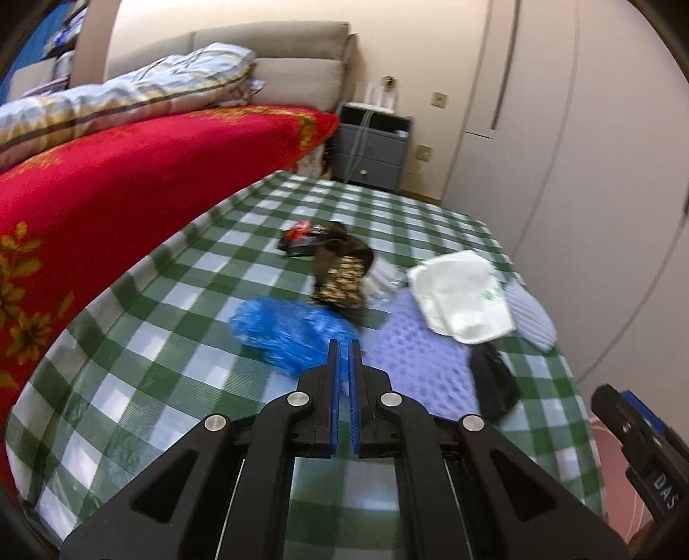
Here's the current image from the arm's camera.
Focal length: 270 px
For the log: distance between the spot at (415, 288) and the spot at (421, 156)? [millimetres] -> The distance is about 1420 millimetres.
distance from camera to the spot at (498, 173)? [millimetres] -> Maybe 807 millimetres.
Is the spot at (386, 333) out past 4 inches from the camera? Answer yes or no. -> yes
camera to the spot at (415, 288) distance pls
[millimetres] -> It's roughly 216 millimetres from the lens.
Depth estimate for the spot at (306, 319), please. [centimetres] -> The spot at (306, 319) sits about 18.0 centimetres away.
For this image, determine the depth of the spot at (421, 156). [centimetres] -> Roughly 137.3 centimetres from the viewpoint.
